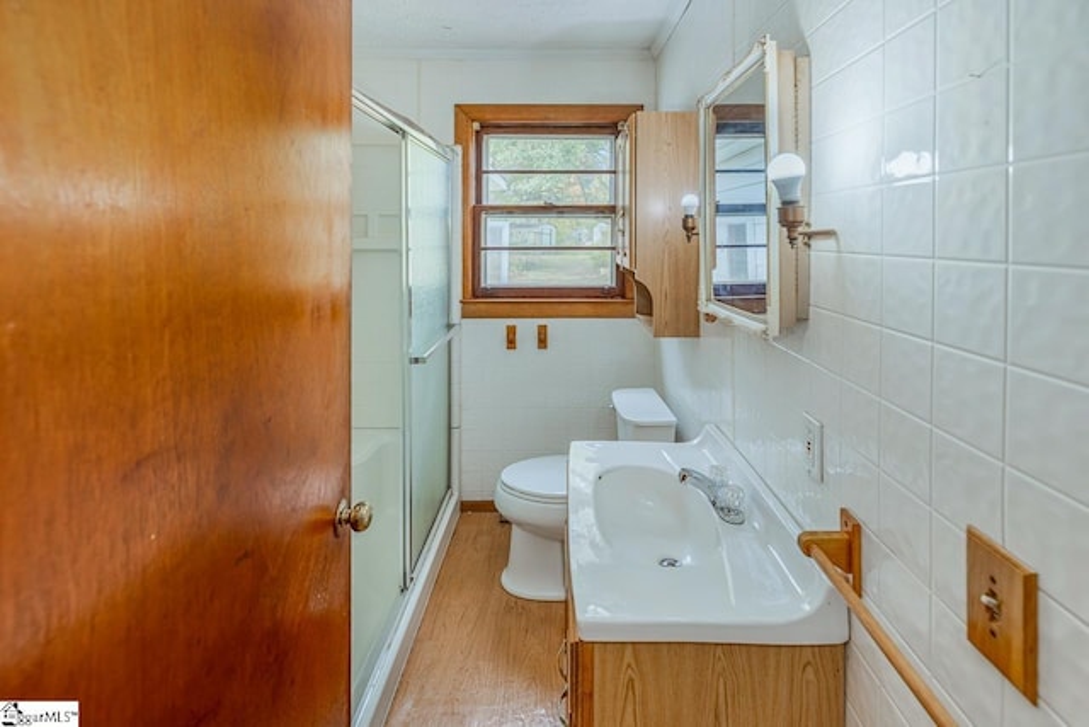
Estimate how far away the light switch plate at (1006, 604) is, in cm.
75.7
